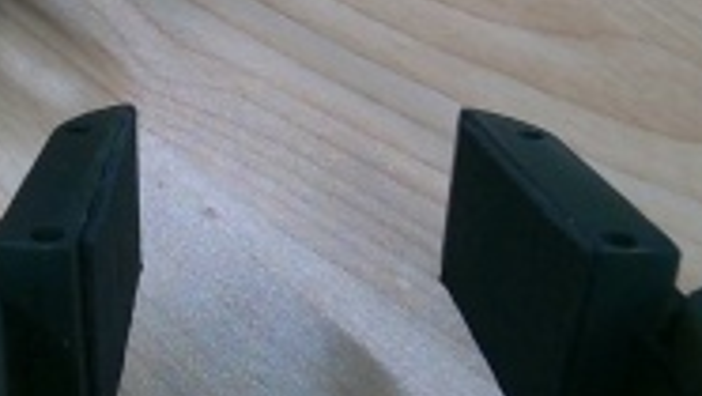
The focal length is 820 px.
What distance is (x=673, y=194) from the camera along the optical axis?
0.154 m

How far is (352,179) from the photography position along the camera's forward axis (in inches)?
5.51

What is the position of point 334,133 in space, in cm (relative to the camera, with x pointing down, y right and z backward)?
(-1.1, -0.3, -14.4)

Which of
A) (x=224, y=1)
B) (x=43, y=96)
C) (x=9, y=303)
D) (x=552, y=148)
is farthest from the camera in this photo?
(x=224, y=1)

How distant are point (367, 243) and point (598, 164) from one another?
47 millimetres

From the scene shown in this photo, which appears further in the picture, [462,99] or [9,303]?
[462,99]

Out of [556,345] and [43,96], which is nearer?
[556,345]

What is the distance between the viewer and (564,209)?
8.1cm

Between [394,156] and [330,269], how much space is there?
26 millimetres

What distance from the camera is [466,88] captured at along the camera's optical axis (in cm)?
15.6

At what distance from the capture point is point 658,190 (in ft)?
0.502

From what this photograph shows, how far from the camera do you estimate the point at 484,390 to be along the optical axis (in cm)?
12.5

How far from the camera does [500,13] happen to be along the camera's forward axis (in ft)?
0.555

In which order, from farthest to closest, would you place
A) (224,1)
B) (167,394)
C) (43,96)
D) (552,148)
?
(224,1) → (43,96) → (167,394) → (552,148)

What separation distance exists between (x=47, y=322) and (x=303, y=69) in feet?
0.294

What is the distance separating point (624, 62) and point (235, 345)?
0.098 metres

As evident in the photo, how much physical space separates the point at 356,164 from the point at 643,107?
5.9 centimetres

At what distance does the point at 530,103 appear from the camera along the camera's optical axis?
15.8 centimetres

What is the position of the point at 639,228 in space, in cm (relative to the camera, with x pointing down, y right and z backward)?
(0.3, 2.5, -7.8)

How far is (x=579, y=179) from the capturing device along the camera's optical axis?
0.087 meters

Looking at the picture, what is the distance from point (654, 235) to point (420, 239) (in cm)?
6.1

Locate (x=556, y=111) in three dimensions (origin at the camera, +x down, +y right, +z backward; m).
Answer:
(-0.016, 0.037, -0.158)
